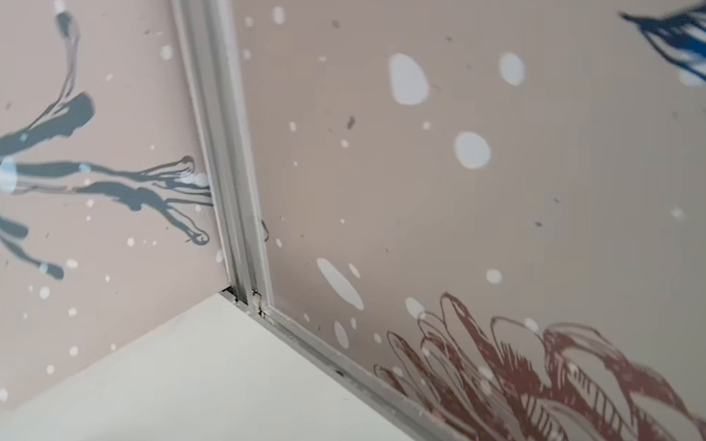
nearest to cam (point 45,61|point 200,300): point 45,61
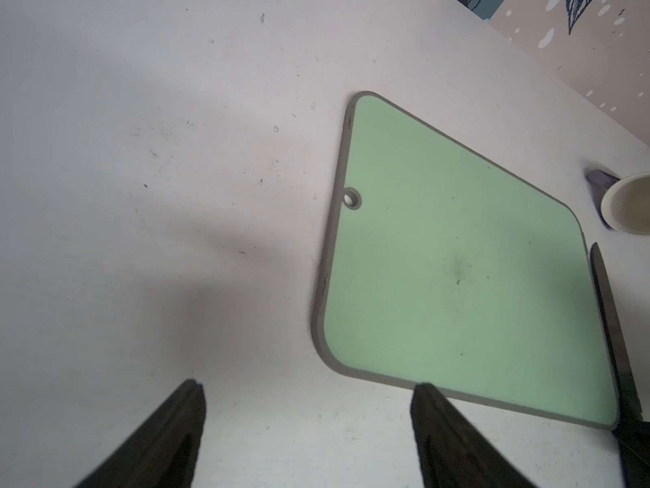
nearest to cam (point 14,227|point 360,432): point 14,227
